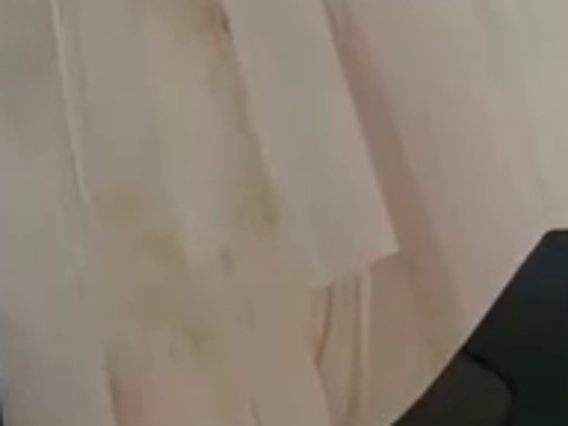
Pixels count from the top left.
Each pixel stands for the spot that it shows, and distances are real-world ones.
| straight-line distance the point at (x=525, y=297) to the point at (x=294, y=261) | 312 millimeters |
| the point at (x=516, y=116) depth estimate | 358 millimeters |
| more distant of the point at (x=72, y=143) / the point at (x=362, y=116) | the point at (x=72, y=143) |
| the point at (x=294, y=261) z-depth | 396 millimeters |
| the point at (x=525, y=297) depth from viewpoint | 85 millimeters |
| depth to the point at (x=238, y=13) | 445 millimeters |
